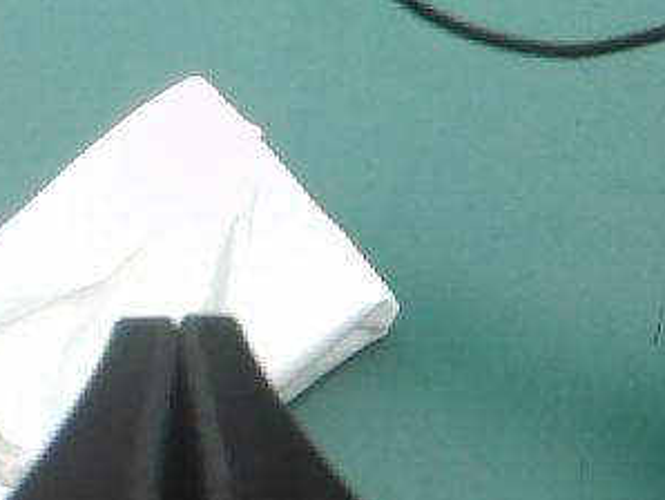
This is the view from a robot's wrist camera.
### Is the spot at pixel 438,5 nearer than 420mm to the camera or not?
No

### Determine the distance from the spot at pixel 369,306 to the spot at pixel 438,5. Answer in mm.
Approx. 190mm

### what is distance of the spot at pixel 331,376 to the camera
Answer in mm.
Approx. 495mm

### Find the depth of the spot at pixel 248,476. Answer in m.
Approx. 0.087m

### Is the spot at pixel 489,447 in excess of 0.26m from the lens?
Yes

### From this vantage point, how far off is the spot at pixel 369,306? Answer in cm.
Approx. 48.2cm

